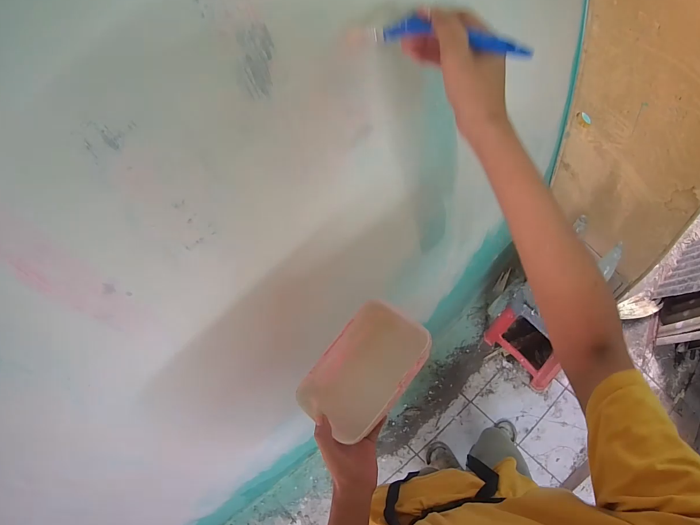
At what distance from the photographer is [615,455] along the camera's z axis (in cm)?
18.3

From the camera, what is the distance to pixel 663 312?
1163 millimetres

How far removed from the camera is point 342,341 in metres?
0.465

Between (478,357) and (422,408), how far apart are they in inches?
12.16

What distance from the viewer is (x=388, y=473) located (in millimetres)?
1210

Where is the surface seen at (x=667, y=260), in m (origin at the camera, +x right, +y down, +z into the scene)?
(1.568, -0.015, 1.230)

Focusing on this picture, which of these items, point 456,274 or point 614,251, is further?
point 456,274

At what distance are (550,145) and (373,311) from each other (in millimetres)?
915

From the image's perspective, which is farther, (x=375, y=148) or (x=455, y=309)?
(x=455, y=309)

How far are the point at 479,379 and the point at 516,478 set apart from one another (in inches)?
34.86

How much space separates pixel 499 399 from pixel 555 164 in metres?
0.924

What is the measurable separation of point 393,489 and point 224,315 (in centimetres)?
40.1

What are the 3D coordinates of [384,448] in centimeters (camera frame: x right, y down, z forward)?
(12.9, 74.0, 126.5)

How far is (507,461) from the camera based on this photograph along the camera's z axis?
0.492 metres

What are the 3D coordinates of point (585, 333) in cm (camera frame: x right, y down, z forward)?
(21.4, 6.6, 26.7)

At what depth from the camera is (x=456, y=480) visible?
465mm

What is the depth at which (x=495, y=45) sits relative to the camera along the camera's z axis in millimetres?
247

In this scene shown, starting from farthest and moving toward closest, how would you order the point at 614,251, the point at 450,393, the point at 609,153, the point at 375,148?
the point at 450,393, the point at 609,153, the point at 614,251, the point at 375,148

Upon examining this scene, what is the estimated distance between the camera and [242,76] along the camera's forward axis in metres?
0.285

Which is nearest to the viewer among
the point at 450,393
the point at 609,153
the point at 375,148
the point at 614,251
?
the point at 375,148

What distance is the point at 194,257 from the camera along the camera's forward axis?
0.371 metres

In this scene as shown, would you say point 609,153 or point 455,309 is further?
point 455,309

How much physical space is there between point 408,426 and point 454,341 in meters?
0.398
